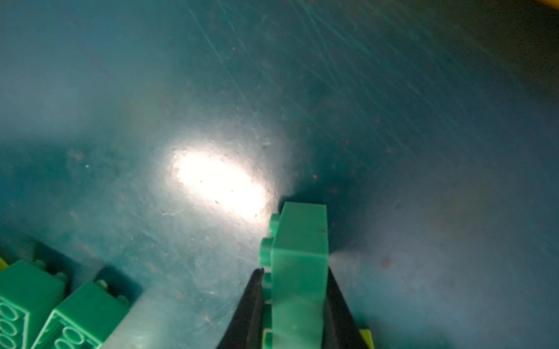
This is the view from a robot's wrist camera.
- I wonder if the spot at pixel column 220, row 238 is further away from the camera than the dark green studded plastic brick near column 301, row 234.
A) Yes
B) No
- A
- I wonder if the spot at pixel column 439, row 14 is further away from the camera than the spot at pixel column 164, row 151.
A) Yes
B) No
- B
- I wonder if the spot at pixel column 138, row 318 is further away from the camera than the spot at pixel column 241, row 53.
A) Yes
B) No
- A
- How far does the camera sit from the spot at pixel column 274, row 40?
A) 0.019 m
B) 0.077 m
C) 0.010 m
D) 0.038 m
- B
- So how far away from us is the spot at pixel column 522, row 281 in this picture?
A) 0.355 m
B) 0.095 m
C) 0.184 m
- B
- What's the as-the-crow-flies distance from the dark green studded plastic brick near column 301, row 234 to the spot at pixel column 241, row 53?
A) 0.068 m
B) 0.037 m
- A
